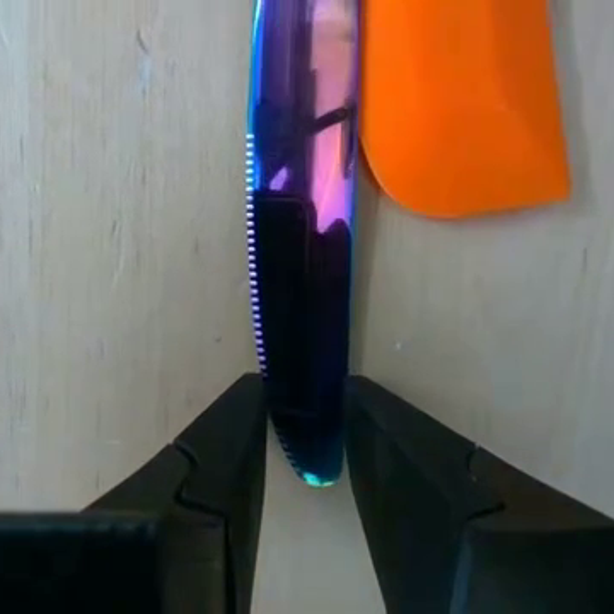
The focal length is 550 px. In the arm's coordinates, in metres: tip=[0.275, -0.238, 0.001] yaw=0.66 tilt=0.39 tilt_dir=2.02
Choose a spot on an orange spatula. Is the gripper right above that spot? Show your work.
Orange spatula: at (463, 133)
Spot straight below the gripper: (303, 407)
Error right in the image: about 0.028 m
Error up in the image: about 0.051 m
Image right, in the arm's axes = (cos(yaw), sin(yaw)) = (cos(0.66), sin(0.66)) = (0.790, 0.613)
Image up, in the arm's axes = (-sin(yaw), cos(yaw)) = (-0.613, 0.790)
Move = error right * image right + error up * image up = 0.028 * (0.790, 0.613) + 0.051 * (-0.613, 0.790) = (-0.009, 0.057) m
New position = tip + move = (0.275, -0.238) + (-0.009, 0.057) = (0.266, -0.181) m
Distance to move = sqrt((-0.009)^2 + 0.057^2) = 0.058 m
Lined up (within 0.02 m)? 0.058 >= 0.02, so no
